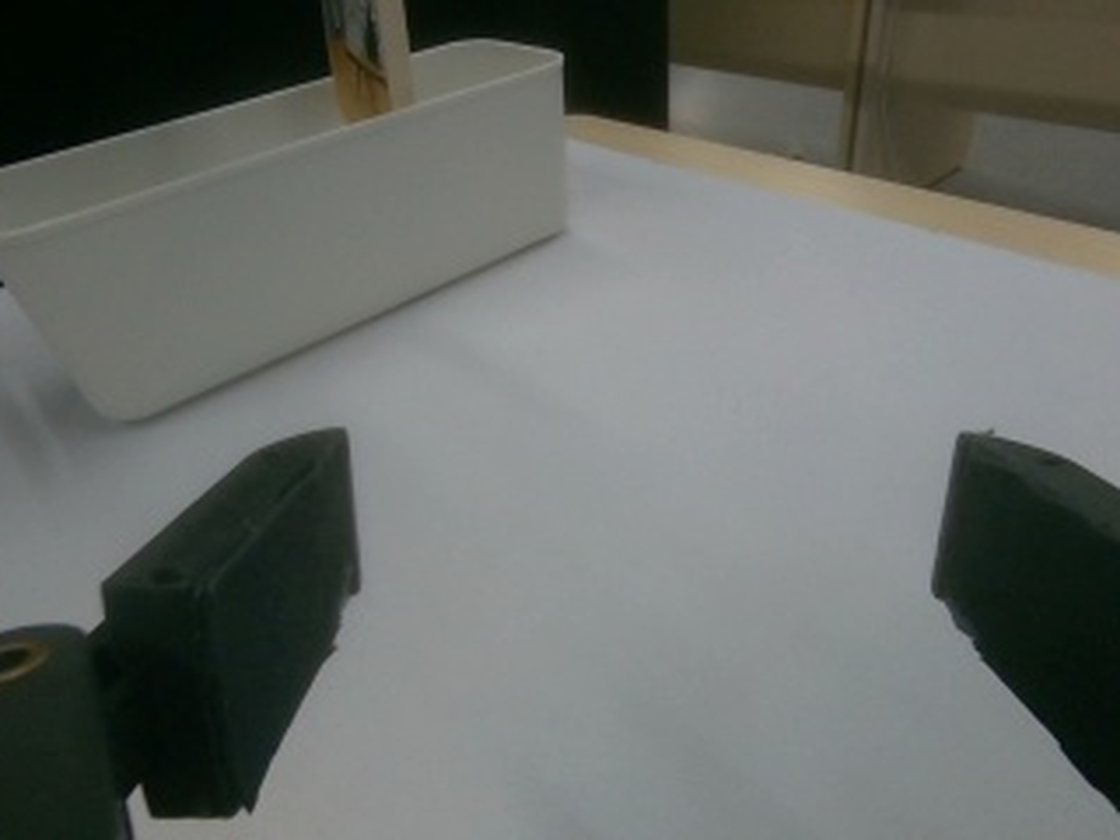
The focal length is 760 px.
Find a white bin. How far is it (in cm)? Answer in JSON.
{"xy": [271, 225], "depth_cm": 32.4}
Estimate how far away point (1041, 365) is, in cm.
30.3
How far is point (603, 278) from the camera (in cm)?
39.4
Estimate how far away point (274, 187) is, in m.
0.32
